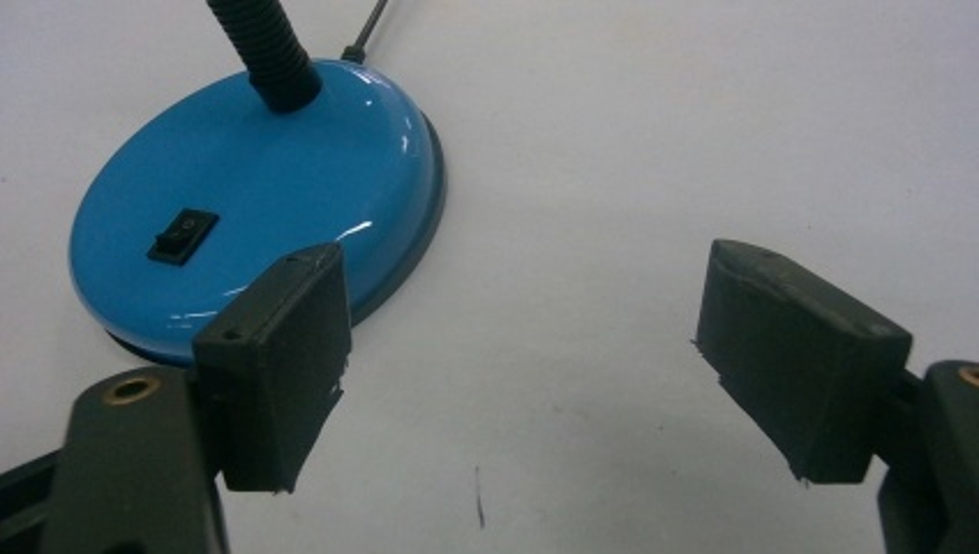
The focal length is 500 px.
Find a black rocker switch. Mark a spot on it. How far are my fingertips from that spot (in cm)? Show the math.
Where the fingertips would meet: at (528, 305), depth ≈ 11.2 cm
Black rocker switch: at (178, 241), depth ≈ 16.0 cm
Ahead = object depth - fingertip depth = 16.0 - 11.2 = 4.8 cm
Right of the fingertips ≈ -10.8 cm
Down from the fingertips ≈ -1.8 cm
Distance = √(ahead² + right² + down²) = √(4.8² + (-10.8)² + (-1.8)²) = 12.0 cm
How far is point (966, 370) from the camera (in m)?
0.065
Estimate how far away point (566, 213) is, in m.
0.177
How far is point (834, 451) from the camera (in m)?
0.073
